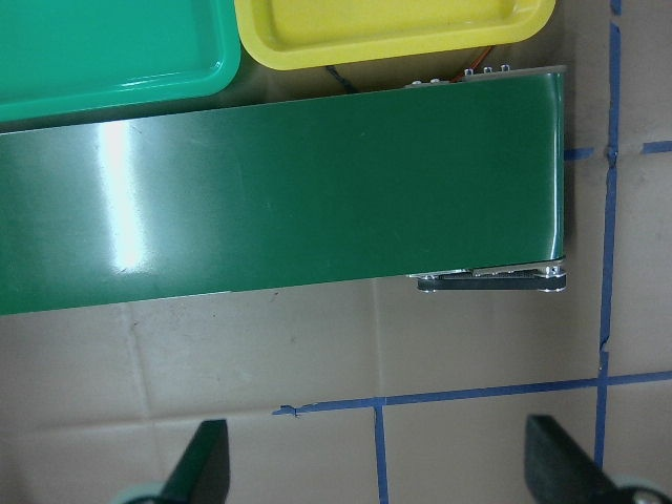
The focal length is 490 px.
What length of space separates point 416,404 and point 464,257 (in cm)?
19.6

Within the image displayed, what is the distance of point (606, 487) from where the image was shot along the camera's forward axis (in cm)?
11.0

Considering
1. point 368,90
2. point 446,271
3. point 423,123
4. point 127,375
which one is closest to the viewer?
point 423,123

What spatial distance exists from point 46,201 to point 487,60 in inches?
15.43

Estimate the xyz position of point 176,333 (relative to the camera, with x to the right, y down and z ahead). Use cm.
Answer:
(-16.4, 8.3, 49.6)

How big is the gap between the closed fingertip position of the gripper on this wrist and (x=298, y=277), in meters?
0.254

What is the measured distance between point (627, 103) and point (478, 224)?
195 millimetres

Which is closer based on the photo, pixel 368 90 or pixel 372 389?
pixel 368 90

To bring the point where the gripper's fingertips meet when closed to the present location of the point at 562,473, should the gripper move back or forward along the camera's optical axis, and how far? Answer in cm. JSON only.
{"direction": "back", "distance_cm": 4.0}

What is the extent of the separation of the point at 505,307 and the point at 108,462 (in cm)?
45.6

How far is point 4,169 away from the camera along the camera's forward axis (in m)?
0.384

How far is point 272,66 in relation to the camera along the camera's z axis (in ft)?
1.334

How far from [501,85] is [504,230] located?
113mm

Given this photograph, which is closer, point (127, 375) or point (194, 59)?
point (194, 59)

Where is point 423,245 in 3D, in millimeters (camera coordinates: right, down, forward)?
(70, -6, 401)

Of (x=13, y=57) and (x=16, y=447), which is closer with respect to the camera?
(x=13, y=57)

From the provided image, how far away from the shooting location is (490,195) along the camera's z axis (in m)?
0.392

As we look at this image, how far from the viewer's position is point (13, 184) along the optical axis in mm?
387

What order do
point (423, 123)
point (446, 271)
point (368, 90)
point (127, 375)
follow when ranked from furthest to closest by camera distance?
point (127, 375) → point (368, 90) → point (446, 271) → point (423, 123)

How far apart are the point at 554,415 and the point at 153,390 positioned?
0.426m

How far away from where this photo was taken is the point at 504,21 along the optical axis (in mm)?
412

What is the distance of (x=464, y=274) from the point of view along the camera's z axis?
1.396 feet

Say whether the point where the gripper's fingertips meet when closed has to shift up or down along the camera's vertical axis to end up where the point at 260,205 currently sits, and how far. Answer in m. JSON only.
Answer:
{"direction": "up", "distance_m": 0.095}

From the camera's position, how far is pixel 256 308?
1.610 ft

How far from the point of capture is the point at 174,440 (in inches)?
20.70

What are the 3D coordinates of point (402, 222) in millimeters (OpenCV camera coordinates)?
(52, -24, 397)

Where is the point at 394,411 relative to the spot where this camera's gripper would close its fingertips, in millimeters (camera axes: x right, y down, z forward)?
(48, 112, 359)
